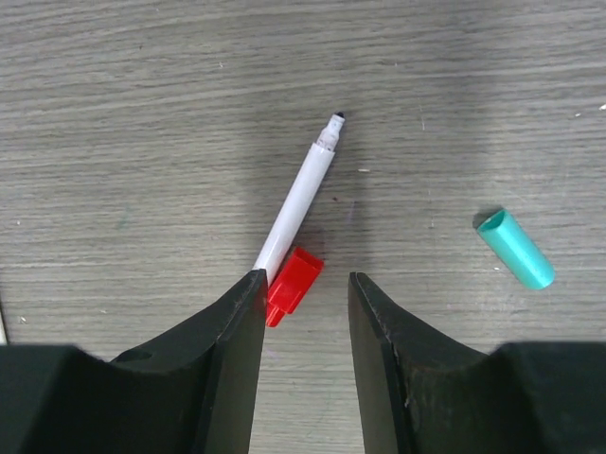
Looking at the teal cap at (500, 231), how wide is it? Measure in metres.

0.012 metres

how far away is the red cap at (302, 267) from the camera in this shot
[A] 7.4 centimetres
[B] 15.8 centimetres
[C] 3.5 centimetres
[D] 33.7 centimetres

[B]

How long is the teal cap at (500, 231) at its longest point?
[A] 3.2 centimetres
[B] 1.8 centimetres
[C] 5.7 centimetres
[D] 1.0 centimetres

[A]

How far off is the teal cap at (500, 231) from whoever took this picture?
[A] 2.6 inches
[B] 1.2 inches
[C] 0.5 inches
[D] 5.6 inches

[D]

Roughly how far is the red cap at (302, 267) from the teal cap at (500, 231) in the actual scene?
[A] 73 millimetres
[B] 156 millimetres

[A]

